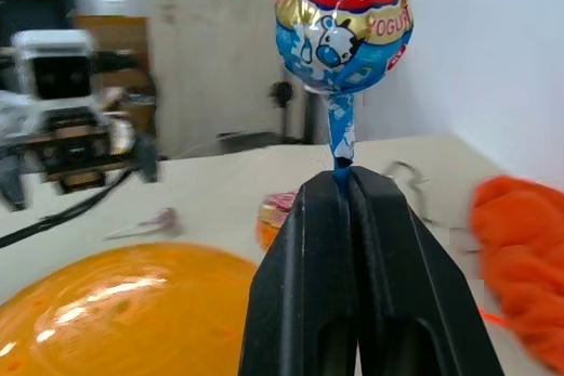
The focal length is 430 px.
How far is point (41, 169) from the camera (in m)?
0.298
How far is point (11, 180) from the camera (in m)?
0.279
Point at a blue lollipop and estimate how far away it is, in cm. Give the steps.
Pixel: (344, 20)
Edge pixels: (276, 25), (383, 76)
Size in the image = sqrt((383 - 276)^2 + (76 - 25)^2) = 119 px
Real size: about 2.8 cm
Distance from the camera = focal length * real size / size in the image = 430 * 2.8 / 119 = 10.1 cm
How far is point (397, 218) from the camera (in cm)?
7.5
